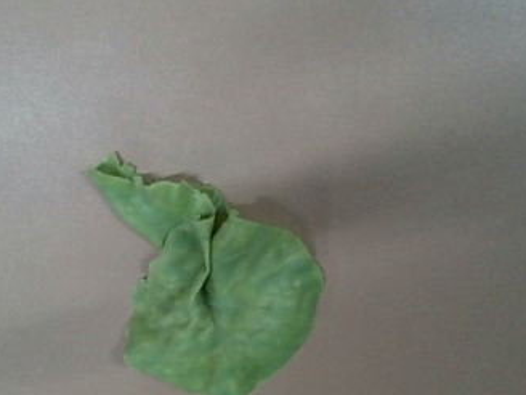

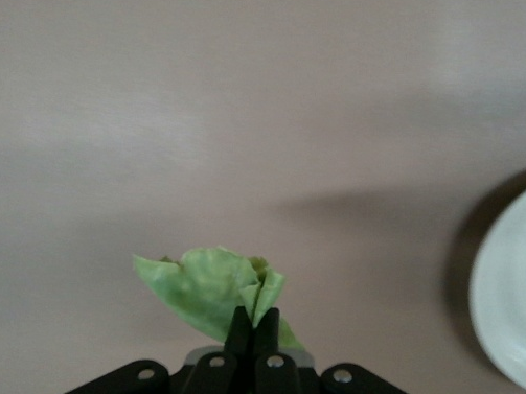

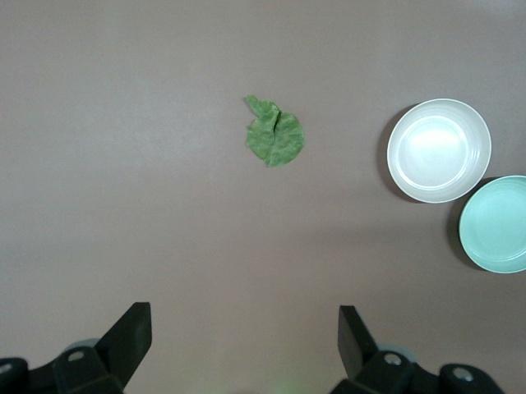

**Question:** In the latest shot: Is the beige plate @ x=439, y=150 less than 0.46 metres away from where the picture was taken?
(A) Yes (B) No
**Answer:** B

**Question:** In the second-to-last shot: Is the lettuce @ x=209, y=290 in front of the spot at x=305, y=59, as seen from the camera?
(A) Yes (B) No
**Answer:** A

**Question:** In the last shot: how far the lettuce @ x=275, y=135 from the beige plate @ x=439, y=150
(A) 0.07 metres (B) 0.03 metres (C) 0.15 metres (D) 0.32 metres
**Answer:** D

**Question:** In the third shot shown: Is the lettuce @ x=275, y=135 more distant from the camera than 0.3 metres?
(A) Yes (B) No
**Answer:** A

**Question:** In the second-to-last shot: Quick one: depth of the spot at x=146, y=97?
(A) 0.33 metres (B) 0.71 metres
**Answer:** A

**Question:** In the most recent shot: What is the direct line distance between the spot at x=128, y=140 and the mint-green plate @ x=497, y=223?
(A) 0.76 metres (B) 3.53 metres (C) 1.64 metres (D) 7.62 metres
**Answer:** A

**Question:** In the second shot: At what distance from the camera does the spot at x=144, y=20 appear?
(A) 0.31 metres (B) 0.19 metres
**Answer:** A

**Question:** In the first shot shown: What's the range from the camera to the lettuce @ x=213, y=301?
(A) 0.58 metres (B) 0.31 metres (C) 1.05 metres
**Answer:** B

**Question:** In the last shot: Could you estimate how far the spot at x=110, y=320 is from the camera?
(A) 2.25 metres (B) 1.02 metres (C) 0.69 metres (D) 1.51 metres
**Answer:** C

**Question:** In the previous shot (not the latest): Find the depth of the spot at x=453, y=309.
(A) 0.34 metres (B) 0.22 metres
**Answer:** A

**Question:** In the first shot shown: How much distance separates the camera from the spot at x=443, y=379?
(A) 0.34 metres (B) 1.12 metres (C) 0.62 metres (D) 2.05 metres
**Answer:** A

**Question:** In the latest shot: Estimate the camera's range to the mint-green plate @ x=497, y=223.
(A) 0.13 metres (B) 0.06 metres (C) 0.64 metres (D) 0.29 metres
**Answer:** C

